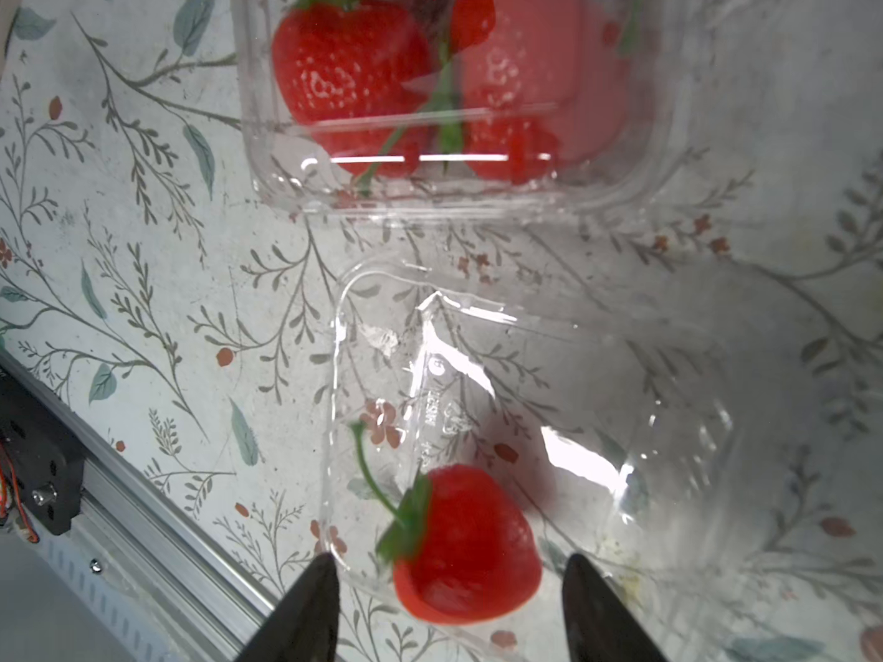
how far forward must the claw go to be level with the strawberry seen at (541, 66)
(A) 15 millimetres
(B) 28 millimetres
B
To get the strawberry seen at (541, 66) straight ahead of the gripper, up or down in its camera view?
(A) down
(B) up
B
left/right distance from the fingertips to the strawberry seen at (541, 66)
Right 15 millimetres.
